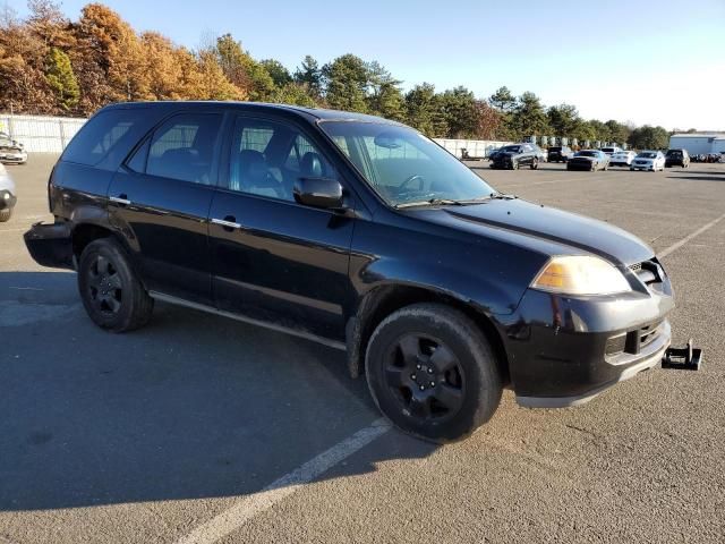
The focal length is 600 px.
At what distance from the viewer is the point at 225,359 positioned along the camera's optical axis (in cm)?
434

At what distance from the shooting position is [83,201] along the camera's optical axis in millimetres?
4770

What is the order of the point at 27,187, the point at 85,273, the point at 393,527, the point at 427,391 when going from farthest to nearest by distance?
1. the point at 27,187
2. the point at 85,273
3. the point at 427,391
4. the point at 393,527

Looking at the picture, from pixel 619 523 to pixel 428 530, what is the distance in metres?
0.83

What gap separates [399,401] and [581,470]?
99 cm

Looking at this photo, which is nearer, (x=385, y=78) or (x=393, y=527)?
(x=393, y=527)

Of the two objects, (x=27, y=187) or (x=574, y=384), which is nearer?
(x=574, y=384)

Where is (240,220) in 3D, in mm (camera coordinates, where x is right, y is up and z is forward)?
(-780, 330, 3814)

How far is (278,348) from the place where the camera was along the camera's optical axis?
457 centimetres

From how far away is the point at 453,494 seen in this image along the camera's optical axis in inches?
109

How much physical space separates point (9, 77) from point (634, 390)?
5235cm

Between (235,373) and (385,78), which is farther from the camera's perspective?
(385,78)

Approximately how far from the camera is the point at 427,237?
124 inches

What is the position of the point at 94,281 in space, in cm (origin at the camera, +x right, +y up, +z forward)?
(-217, -8, 482)

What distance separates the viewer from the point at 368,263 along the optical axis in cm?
329

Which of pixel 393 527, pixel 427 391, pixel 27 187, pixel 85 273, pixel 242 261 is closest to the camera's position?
pixel 393 527

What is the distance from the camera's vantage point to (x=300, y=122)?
379 centimetres

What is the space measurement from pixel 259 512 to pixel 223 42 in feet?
271

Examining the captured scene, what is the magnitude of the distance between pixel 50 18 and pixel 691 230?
57227 millimetres

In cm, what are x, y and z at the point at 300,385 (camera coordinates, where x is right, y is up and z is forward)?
(-41, -75, 391)

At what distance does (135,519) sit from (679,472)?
102 inches

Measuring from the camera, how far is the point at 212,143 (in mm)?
4148

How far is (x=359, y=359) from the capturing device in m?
3.51
